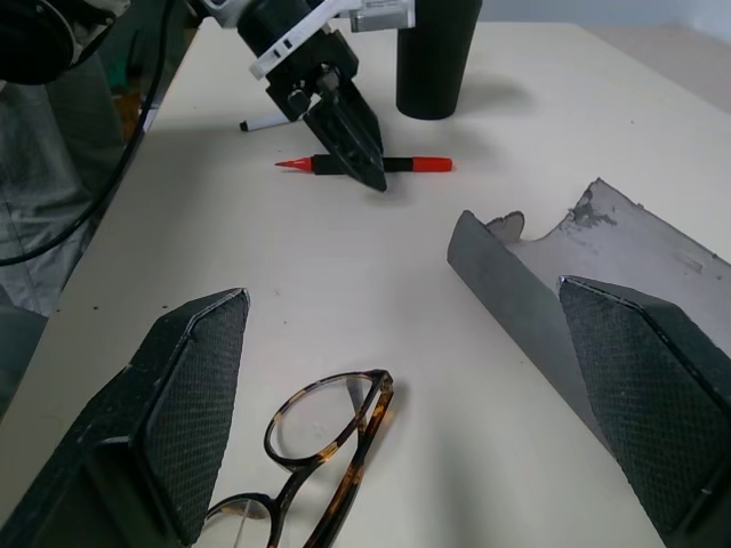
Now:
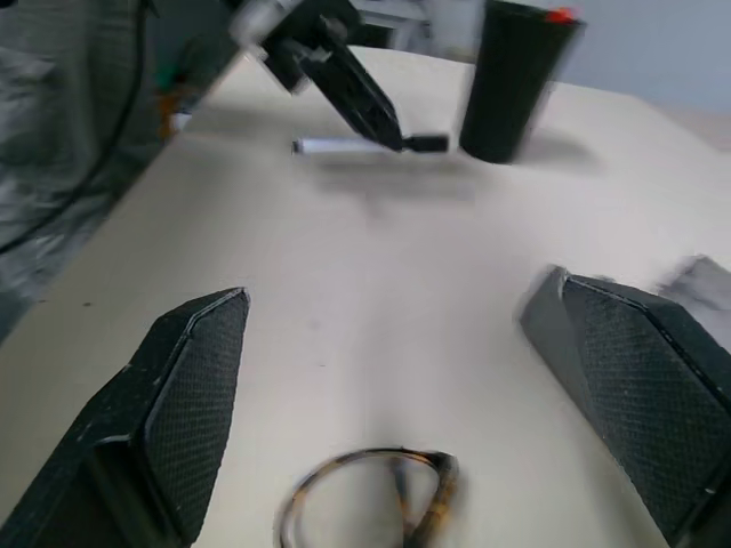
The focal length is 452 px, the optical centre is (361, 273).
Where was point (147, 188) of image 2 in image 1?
[122, 198]
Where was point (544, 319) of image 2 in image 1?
[464, 255]
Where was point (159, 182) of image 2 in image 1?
[131, 190]
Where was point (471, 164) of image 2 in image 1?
[408, 127]
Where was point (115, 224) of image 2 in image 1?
[101, 234]
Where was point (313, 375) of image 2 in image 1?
[280, 329]
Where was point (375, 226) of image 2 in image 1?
[323, 199]
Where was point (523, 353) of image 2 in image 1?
[452, 286]
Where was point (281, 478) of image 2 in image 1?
[263, 407]
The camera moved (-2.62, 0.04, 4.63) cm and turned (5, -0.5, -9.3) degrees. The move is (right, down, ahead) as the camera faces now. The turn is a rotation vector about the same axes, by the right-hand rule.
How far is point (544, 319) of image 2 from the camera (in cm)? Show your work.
In image 1: (464, 255)
Lens distortion: small
Without the rotation = (464, 255) rotated by (-5, 0.5, 9.3) degrees = (467, 312)
Shift in x = 467 − 544 = -77 px
Pixels from centre = 467 − 361 = 106 px
Depth = (focal length × move right − pixels from centre × move ahead) ÷ shift = (452 × (-2.62) − 106 × 4.63) ÷ (-77) = (-1184.24 − 490.78) ÷ (-77) = -1675.02 ÷ (-77) = 21.8 cm
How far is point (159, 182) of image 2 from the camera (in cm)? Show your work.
In image 1: (131, 190)
Lens distortion: small
Without the rotation = (131, 190) rotated by (-5, 0.5, 9.3) degrees = (152, 195)
Shift in y = 195 − 182 = 13 px
Pixels from centre = 195 − 273 = -78 px
Depth = (focal length × move down − pixels from centre × move ahead) ÷ shift = (452 × 0.04 − (-78) × 4.63) ÷ 13 = (18.08 − (-361.14)) ÷ 13 = 379.22 ÷ 13 = 29.2 cm
